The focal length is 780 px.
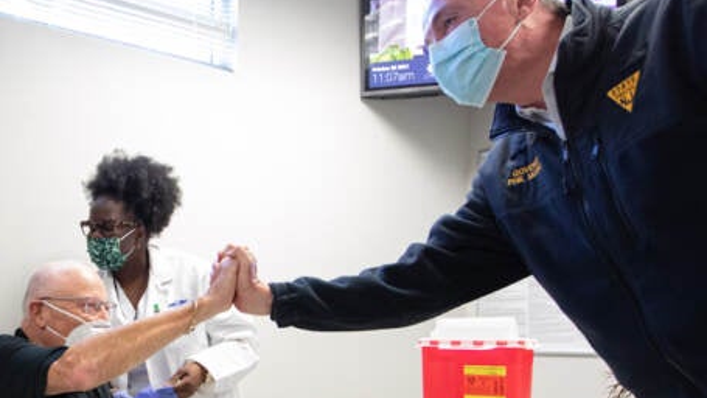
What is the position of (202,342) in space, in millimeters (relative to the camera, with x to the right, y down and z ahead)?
(-487, 464, 2460)

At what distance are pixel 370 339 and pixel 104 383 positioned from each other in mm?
2056

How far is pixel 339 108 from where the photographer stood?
3.77 m

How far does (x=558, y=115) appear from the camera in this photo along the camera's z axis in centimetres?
141

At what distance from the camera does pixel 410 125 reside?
4072 millimetres

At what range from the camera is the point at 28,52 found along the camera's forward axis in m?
2.72

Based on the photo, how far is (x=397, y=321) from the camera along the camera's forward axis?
1797 millimetres

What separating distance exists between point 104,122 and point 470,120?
215cm

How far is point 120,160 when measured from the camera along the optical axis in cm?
264

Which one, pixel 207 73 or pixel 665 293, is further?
pixel 207 73

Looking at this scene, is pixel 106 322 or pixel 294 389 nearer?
pixel 106 322

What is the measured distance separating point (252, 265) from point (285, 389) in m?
1.55

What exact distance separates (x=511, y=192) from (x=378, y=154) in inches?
92.8

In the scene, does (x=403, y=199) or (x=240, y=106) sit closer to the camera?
(x=240, y=106)

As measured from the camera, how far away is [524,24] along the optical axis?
5.16ft

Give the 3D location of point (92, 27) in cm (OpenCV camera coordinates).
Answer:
(-101, -66, 295)

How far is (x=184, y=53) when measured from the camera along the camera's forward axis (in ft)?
10.6

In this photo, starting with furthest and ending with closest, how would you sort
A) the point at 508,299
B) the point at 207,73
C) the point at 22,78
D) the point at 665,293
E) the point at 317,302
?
1. the point at 508,299
2. the point at 207,73
3. the point at 22,78
4. the point at 317,302
5. the point at 665,293

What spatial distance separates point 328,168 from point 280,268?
0.56 meters

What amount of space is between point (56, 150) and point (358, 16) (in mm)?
1721

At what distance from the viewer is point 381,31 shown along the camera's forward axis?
382 centimetres

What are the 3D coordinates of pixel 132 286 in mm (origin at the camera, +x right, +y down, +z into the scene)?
(-725, 288, 2492)

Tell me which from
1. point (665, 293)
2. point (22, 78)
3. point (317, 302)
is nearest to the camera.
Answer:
point (665, 293)
